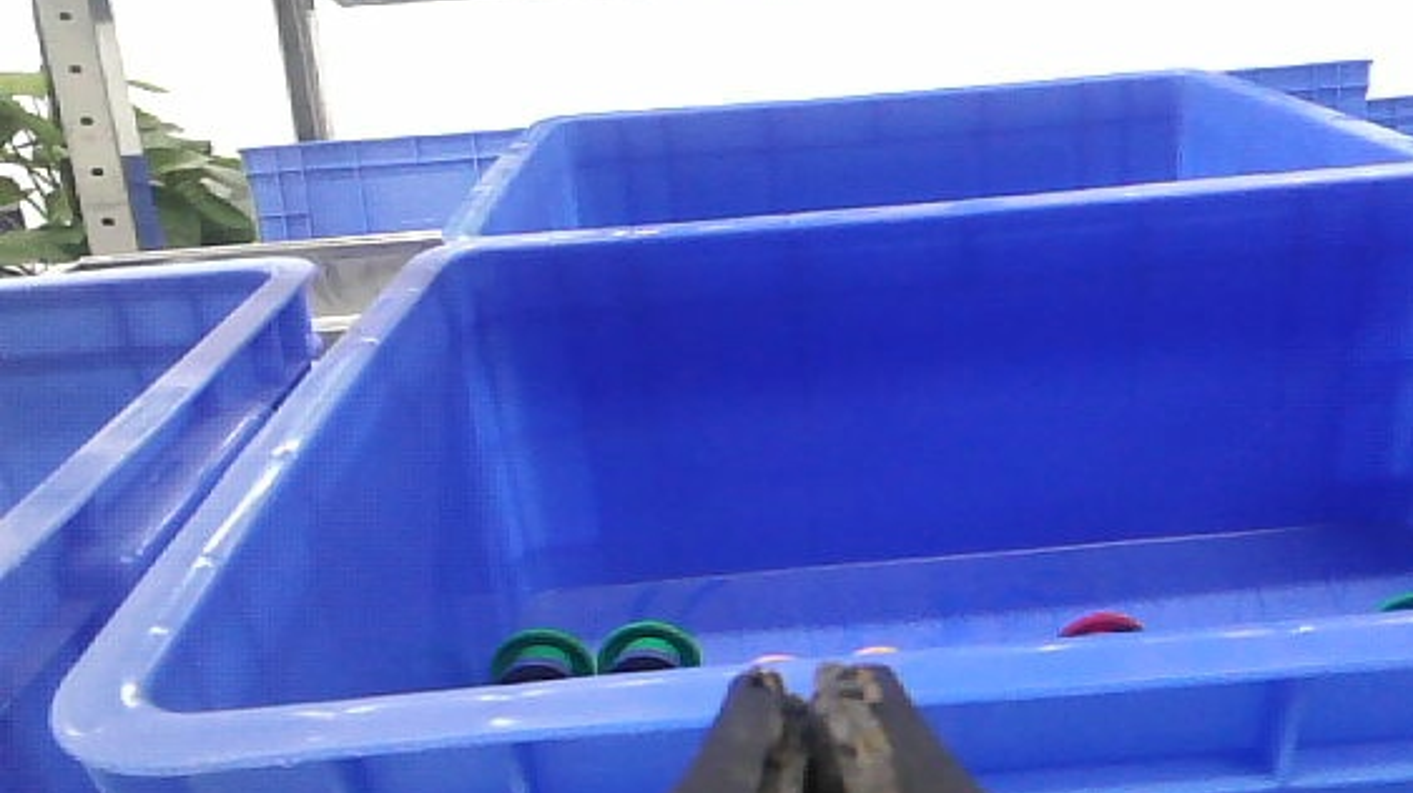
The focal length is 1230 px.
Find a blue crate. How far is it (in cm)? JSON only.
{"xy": [688, 164], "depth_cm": 79.7}
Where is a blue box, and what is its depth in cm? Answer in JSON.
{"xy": [1236, 412], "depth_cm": 53.2}
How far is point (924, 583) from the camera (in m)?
0.536
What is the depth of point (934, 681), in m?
0.207
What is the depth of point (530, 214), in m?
0.652
